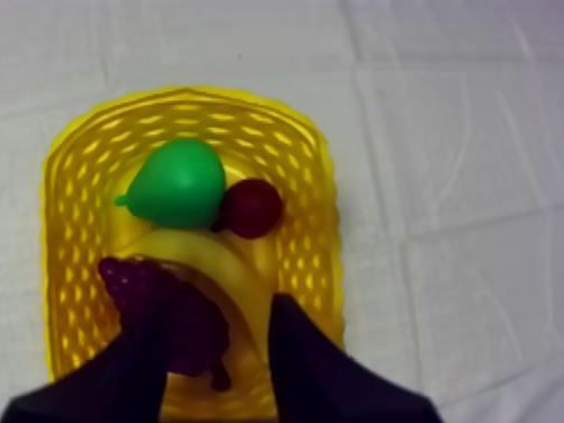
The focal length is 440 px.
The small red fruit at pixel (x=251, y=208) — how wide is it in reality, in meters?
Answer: ~0.045 m.
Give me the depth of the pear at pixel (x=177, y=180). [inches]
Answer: ~11.8 in.
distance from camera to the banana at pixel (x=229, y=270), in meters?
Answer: ~0.315 m.
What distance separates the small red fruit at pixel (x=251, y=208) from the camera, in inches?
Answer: ~12.5 in.
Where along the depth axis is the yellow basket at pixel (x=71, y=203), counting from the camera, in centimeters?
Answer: ~27.8 cm.
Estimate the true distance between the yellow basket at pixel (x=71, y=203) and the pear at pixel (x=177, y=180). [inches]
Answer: ~2.9 in.
